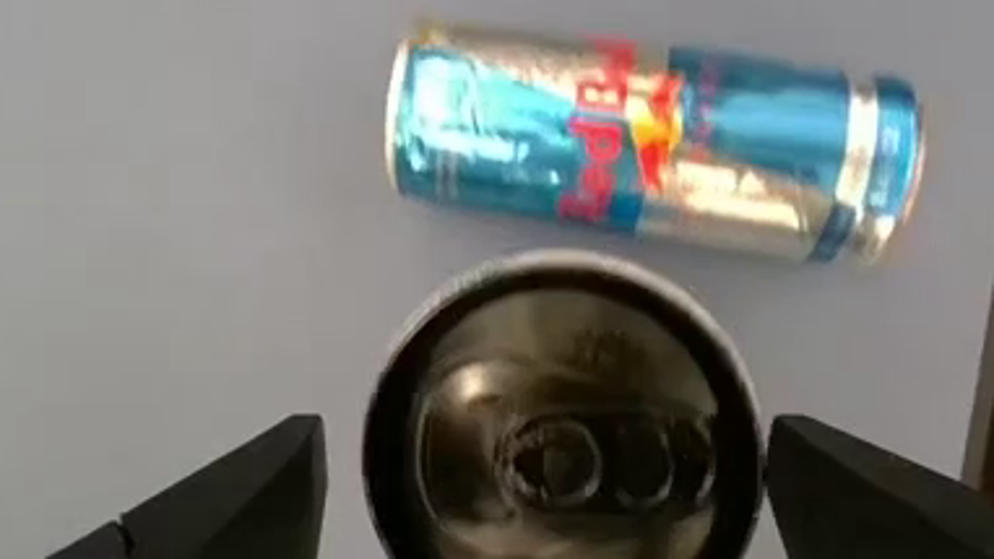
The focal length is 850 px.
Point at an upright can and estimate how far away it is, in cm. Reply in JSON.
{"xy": [558, 451], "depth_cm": 11.7}
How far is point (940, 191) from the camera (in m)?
0.253
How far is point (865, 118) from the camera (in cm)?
21.1
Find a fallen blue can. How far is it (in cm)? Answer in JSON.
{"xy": [654, 141], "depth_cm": 21.7}
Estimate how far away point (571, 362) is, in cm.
11.7
